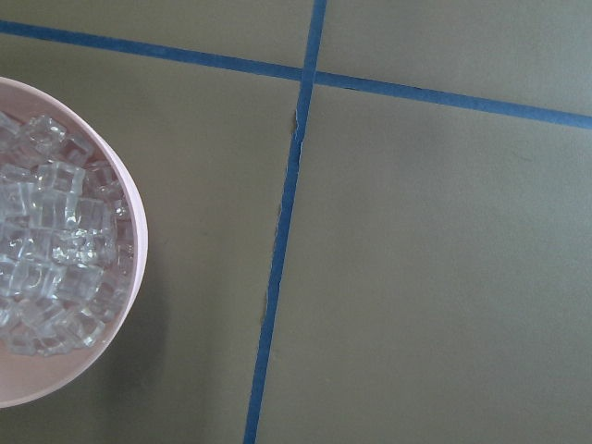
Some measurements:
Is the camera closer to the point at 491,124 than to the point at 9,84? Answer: no
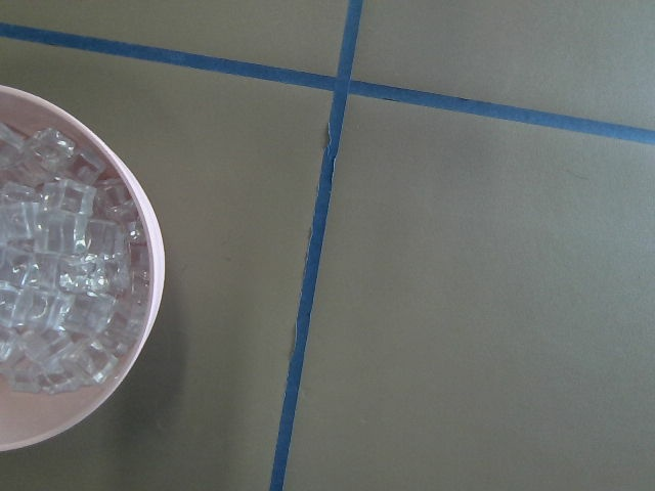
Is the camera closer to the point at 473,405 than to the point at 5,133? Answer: no
